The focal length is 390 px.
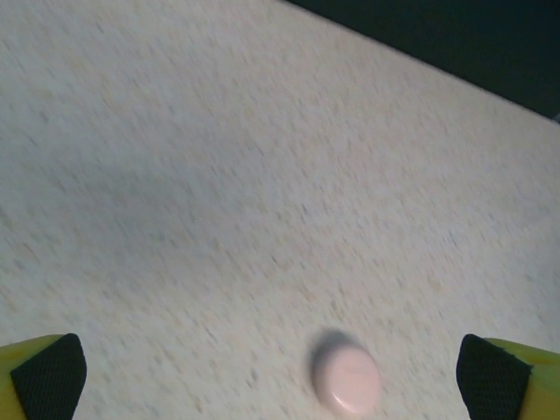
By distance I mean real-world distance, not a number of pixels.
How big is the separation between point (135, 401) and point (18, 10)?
307 mm

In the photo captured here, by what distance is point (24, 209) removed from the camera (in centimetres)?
24.3

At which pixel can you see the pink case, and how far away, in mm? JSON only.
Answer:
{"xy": [346, 377], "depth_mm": 269}

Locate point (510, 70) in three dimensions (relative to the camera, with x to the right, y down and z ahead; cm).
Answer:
(31.4, -19.1, 54.5)

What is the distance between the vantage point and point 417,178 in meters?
0.42

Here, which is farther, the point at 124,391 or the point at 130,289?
the point at 130,289

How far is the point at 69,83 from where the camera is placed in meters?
0.29

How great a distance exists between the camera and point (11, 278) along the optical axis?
0.22 m

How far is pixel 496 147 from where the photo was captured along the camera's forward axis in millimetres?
519

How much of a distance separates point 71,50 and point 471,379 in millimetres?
344

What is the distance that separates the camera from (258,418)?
251mm

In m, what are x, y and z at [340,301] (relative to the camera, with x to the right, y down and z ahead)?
(0.048, 0.073, 0.315)

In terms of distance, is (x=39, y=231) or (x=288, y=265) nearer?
(x=39, y=231)

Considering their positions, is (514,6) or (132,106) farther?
(514,6)

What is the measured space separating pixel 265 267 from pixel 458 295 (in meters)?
0.20

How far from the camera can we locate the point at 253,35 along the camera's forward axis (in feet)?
1.34

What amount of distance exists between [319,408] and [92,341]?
0.514 feet

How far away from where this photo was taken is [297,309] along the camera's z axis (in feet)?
0.97
